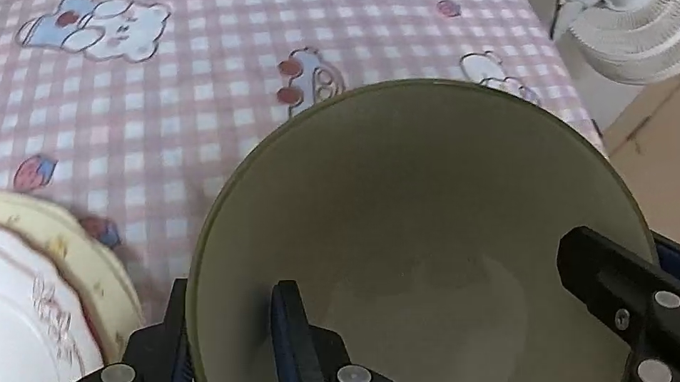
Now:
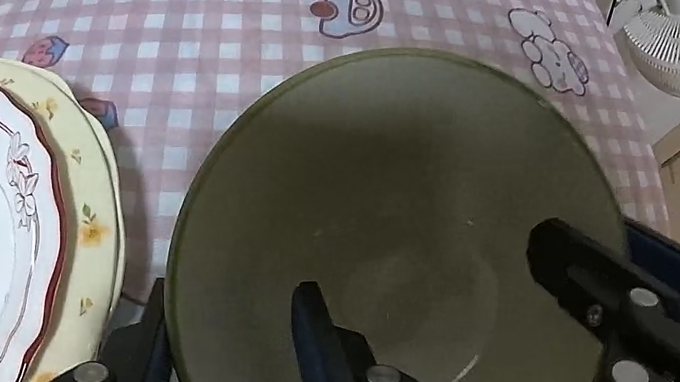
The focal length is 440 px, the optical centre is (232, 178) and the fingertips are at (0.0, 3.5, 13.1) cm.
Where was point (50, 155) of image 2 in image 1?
[76, 294]
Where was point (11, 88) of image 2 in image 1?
[19, 227]
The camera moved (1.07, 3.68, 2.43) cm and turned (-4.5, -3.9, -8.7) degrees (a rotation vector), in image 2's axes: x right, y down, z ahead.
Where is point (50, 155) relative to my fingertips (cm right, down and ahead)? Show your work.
In image 1: (76, 294)
Lens distortion: too large to triangulate
Depth by eye ≈ 16.7 cm
Right of the camera ≈ -7.4 cm
Down from the camera ≈ -0.9 cm
Offset = (right, down, depth) - fingertips = (-7.4, -0.9, 16.7) - (0.0, 3.5, 13.1) = (-7.4, -4.4, 3.6) cm
Would the fingertips close on that exact spot? no
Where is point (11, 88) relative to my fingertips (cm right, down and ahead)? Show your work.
In image 1: (19, 227)
Lens distortion: too large to triangulate
Depth by eye ≈ 19.3 cm
Right of the camera ≈ -10.8 cm
Down from the camera ≈ -4.4 cm
Offset = (right, down, depth) - fingertips = (-10.8, -4.4, 19.3) - (0.0, 3.5, 13.1) = (-10.8, -7.9, 6.2) cm
Would the fingertips close on that exact spot? no
